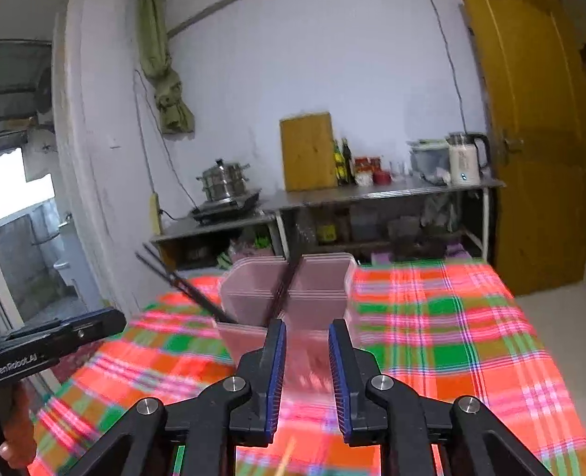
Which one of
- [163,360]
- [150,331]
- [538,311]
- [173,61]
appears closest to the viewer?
[163,360]

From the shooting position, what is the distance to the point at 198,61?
1.588 m

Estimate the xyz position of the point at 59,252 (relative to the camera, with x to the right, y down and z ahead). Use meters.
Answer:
(-2.651, 0.106, 2.435)

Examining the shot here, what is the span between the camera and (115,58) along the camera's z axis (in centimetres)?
115.4

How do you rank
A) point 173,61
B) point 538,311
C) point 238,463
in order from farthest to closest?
1. point 173,61
2. point 538,311
3. point 238,463

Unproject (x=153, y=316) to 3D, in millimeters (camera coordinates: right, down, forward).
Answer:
(-305, 164, 552)

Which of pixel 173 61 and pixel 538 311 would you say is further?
pixel 173 61

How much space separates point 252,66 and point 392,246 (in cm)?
139.0

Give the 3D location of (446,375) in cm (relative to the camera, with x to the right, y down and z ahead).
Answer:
(17.7, 15.7, 26.8)

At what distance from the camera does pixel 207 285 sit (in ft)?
2.222

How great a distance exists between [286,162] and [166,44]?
1.162 meters

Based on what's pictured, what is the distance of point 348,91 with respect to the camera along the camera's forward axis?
1.504 m

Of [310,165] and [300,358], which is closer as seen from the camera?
[300,358]

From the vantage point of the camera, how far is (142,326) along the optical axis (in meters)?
0.512

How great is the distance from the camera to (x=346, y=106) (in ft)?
5.037

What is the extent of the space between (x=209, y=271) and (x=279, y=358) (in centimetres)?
152.1

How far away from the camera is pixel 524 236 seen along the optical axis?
1179mm

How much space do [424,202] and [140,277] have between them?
64.10 inches

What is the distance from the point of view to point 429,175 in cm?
136.7

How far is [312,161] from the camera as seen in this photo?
1.624m

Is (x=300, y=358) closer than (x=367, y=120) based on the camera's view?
Yes

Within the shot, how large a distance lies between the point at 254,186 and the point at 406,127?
1007mm

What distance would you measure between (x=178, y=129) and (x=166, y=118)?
4.63 inches
